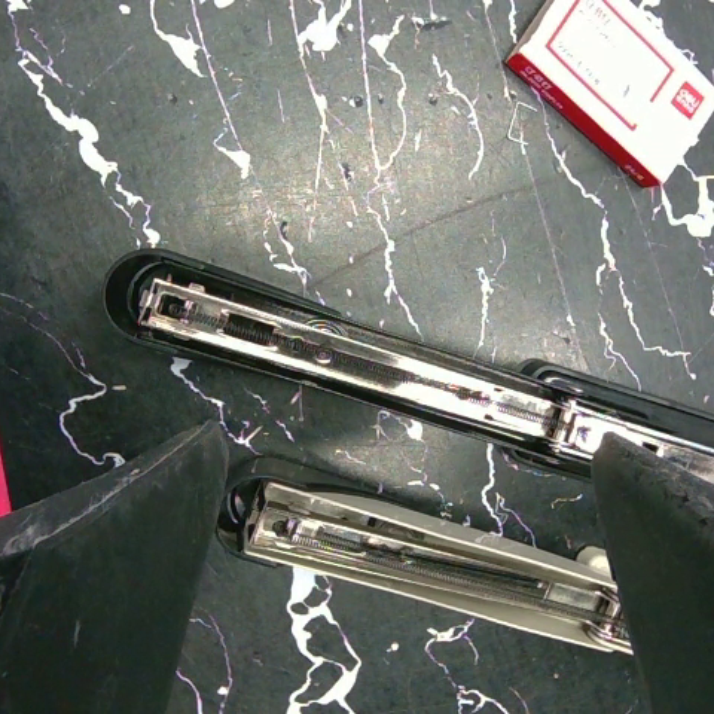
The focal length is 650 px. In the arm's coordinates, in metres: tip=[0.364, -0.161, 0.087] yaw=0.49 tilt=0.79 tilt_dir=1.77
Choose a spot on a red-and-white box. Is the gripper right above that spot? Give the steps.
Red-and-white box: at (594, 58)
Where the gripper would land: (362, 402)
Gap right in the image ≈ 0.079 m
Gap up in the image ≈ 0.108 m
Image right, in the arm's axes = (cos(yaw), sin(yaw)) = (cos(0.49), sin(0.49)) = (0.882, 0.471)
Image up, in the arm's axes = (-sin(yaw), cos(yaw)) = (-0.471, 0.882)
Move = gap right * image right + gap up * image up = 0.079 * (0.882, 0.471) + 0.108 * (-0.471, 0.882) = (0.019, 0.132) m
New position = tip + move = (0.364, -0.161) + (0.019, 0.132) = (0.383, -0.029) m
Distance to move = sqrt(0.019^2 + 0.132^2) = 0.133 m
Lined up (within 0.02 m)? 0.133 >= 0.02, so no
